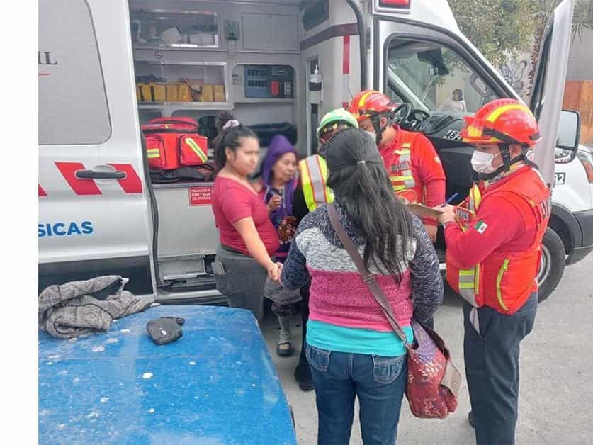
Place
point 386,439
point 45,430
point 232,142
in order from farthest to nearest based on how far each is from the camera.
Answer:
point 232,142 → point 386,439 → point 45,430

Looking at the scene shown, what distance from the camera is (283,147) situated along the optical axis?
292 centimetres

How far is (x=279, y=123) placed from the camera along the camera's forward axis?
5475mm

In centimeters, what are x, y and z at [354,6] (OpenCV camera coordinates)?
(35, -131, 322)

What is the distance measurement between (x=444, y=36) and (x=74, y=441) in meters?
3.22

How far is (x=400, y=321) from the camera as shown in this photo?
1719 mm

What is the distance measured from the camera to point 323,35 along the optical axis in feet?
13.3

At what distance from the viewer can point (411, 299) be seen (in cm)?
180

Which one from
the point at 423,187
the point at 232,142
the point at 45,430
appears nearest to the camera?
the point at 45,430

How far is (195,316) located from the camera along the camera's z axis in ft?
6.76

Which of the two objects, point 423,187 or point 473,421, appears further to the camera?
point 423,187

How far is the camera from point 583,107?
1292 centimetres

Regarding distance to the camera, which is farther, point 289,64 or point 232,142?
point 289,64

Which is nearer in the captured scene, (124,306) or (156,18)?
(124,306)

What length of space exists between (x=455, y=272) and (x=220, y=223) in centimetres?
121

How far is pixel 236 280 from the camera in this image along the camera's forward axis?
110 inches

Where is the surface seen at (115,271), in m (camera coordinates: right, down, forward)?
(-0.98, 0.26, 2.98)

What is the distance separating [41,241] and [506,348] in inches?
91.4

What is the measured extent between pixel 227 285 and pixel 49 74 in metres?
1.34

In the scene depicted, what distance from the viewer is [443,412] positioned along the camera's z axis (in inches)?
71.9

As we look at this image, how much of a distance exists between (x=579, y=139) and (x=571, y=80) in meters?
10.5

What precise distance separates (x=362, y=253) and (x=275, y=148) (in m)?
1.42

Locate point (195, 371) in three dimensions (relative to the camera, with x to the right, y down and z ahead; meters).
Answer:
(-0.30, 0.44, 1.60)
